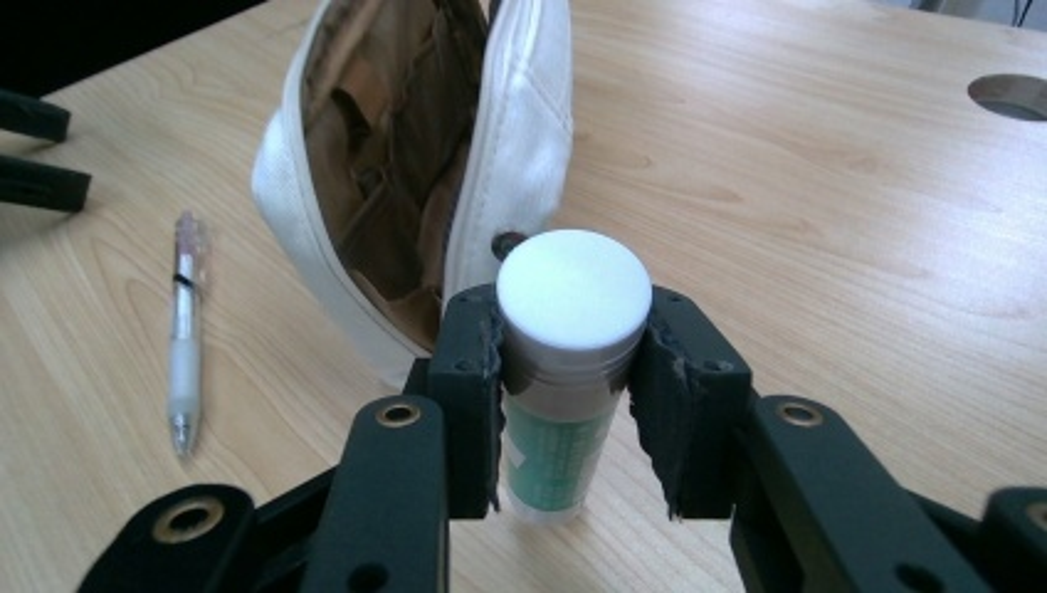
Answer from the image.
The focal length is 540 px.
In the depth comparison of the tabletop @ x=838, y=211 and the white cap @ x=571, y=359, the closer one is the white cap.
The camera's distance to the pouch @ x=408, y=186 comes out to 10 in.
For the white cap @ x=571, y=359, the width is 1 in.
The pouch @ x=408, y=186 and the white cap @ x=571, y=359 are 7 in apart.
